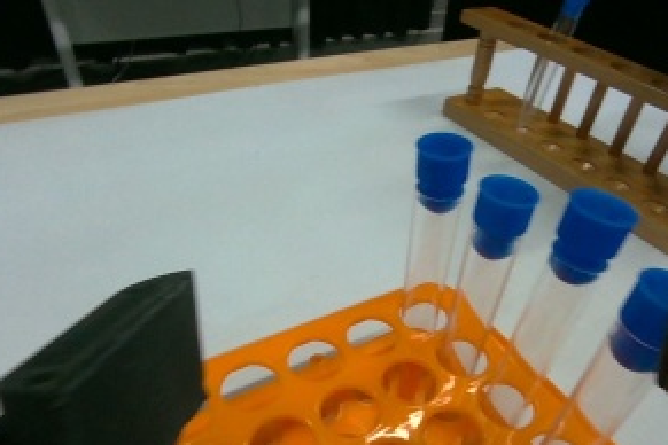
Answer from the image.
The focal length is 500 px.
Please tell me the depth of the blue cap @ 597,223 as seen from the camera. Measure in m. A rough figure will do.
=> approx. 0.11m
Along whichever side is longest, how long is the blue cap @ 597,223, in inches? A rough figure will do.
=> approx. 1in
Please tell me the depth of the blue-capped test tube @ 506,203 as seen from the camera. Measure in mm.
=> approx. 128mm
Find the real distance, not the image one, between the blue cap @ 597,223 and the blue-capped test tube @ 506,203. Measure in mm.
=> approx. 24mm
